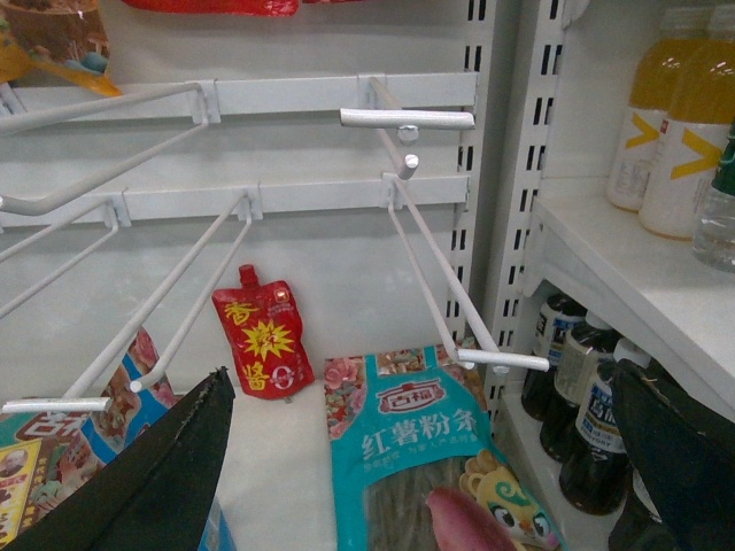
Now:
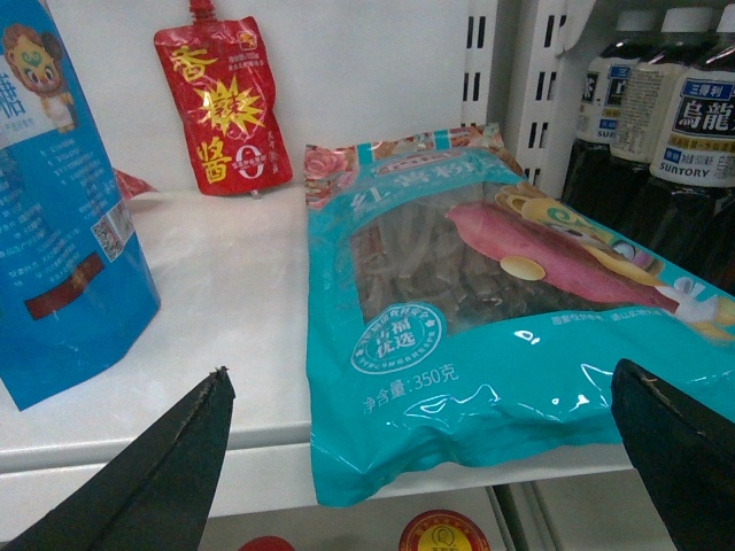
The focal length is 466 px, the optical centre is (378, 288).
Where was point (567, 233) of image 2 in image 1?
[504, 522]
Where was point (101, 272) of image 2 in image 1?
out of view
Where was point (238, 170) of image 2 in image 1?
[274, 384]
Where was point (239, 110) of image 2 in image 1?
[275, 341]
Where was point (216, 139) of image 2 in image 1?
[257, 363]
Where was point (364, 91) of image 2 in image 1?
[370, 319]
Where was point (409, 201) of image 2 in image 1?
[402, 468]
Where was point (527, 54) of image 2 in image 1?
[496, 287]
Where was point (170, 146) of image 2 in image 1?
[220, 358]
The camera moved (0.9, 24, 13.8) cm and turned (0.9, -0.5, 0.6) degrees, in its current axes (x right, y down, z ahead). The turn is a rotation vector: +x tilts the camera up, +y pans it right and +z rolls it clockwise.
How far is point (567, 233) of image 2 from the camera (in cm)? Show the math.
Same point in image 1: (504, 522)
Lens distortion: small
Corrected for the turn = (504, 522) rotated by (-0.9, 0.5, -0.6) degrees = (512, 530)
Parallax in y = 530 - 233 = 297 px
Pixels from centre = 530 - 288 = 242 px
Depth = (focal length * move down - pixels from centre * move ahead) / parallax = (466 * 24 - 242 * 13.8) / 297 = (11184 - 3339.6) / 297 = 7844.4 / 297 = 26.4 cm
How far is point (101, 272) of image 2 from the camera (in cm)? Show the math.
Same point in image 1: out of view, so can't triangulate
Estimated depth ≈ 22.8 cm
